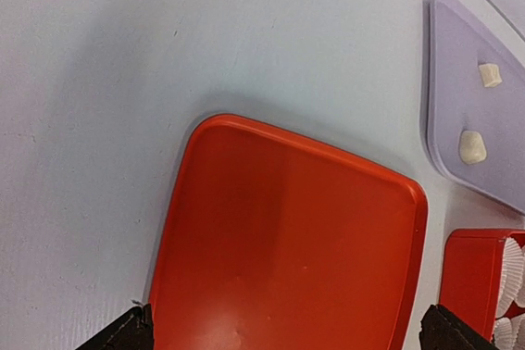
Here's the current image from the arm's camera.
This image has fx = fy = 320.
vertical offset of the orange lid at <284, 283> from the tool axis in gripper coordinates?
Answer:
Down by 2.2in.
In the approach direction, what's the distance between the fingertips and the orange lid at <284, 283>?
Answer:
3.0in.
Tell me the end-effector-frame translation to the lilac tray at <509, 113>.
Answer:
Right by 11.2in, up by 0.4in and forward by 10.6in.
